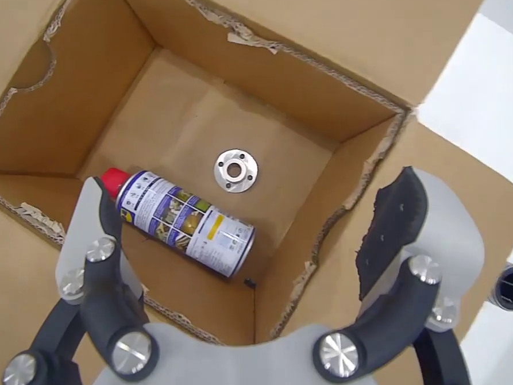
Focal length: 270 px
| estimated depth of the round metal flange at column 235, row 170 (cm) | 35.9 |
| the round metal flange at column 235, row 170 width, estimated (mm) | 58 |
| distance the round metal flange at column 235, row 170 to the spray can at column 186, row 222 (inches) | 3.8 |
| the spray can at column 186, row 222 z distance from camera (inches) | 11.6 |
